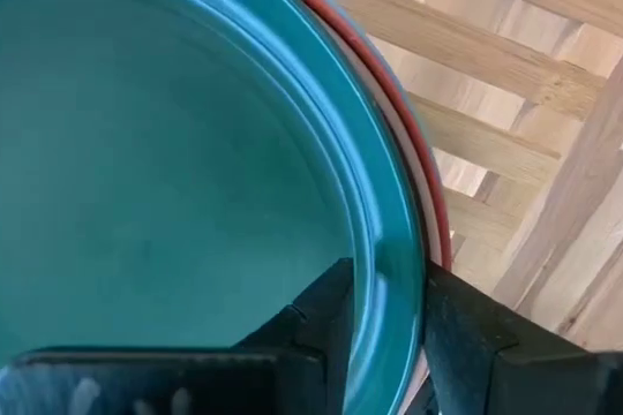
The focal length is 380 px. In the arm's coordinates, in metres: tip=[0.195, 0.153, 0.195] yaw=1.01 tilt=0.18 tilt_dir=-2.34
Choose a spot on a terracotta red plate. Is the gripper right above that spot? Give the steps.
Terracotta red plate: at (437, 219)
Spot straight below the gripper: (389, 275)
Error right in the image: about 0.012 m
Error up in the image: about 0.020 m
Image right, in the arm's axes = (cos(yaw), sin(yaw)) = (cos(1.01), sin(1.01)) = (0.532, 0.847)
Image up, in the arm's axes = (-sin(yaw), cos(yaw)) = (-0.847, 0.532)
Move = error right * image right + error up * image up = 0.012 * (0.532, 0.847) + 0.020 * (-0.847, 0.532) = (-0.011, 0.021) m
Target = tip + move = (0.195, 0.153) + (-0.011, 0.021) = (0.184, 0.174) m
Length of the move = sqrt((-0.011)^2 + 0.021^2) = 0.024 m
Lined up (within 0.02 m)? 0.024 >= 0.02, so no
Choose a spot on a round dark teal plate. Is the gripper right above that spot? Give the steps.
Round dark teal plate: at (157, 173)
Spot straight below the gripper: (389, 275)
Error right in the image: about -0.076 m
Error up in the image: about 0.028 m
Image right, in the arm's axes = (cos(yaw), sin(yaw)) = (cos(1.01), sin(1.01)) = (0.532, 0.847)
Image up, in the arm's axes = (-sin(yaw), cos(yaw)) = (-0.847, 0.532)
Move = error right * image right + error up * image up = -0.076 * (0.532, 0.847) + 0.028 * (-0.847, 0.532) = (-0.064, -0.049) m
Target = tip + move = (0.195, 0.153) + (-0.064, -0.049) = (0.131, 0.104) m
Length of the move = sqrt((-0.064)^2 + (-0.049)^2) = 0.081 m
Lined up (within 0.02 m)? 0.081 >= 0.02, so no
